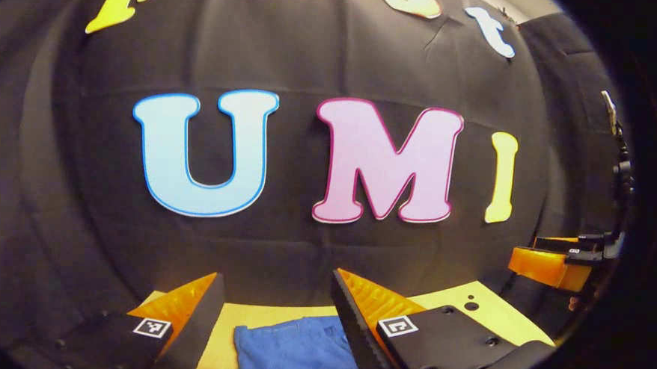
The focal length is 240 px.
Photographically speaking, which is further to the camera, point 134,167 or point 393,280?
point 393,280

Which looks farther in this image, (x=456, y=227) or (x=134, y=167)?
(x=456, y=227)

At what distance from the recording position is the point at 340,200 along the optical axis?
1.887 ft

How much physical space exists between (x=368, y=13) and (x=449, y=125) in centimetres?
42.6

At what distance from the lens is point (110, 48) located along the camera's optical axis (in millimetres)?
371

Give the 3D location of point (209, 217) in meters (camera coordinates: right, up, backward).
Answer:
(-0.298, -0.099, -0.548)

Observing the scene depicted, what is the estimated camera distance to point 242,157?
0.523 metres

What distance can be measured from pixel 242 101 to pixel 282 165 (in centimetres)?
19.7

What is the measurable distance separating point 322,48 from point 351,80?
0.121 metres

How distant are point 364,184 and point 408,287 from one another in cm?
42.3

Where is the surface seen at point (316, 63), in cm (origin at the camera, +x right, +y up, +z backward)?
(-1.5, 33.4, -51.8)

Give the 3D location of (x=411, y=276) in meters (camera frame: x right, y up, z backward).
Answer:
(0.270, -0.317, -0.663)

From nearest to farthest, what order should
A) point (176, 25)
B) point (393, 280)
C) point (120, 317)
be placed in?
1. point (120, 317)
2. point (176, 25)
3. point (393, 280)

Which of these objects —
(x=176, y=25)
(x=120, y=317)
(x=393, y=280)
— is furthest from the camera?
(x=393, y=280)

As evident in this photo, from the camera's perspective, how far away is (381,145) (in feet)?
1.859

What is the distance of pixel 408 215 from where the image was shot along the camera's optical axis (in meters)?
0.607

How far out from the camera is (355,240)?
0.612 m

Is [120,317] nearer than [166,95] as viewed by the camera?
Yes

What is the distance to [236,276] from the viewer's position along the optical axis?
1.973 ft

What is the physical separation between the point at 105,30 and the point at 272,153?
76.1cm

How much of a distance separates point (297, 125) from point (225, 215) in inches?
12.11

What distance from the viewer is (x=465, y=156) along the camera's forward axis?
0.602 meters

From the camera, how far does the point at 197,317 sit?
84mm
